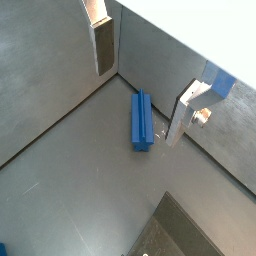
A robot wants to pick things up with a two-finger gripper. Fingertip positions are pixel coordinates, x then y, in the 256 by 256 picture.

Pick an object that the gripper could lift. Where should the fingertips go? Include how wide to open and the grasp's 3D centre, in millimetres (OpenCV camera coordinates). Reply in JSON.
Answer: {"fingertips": [[126, 123], [155, 123]], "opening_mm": 64, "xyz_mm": [36, -10, 347]}

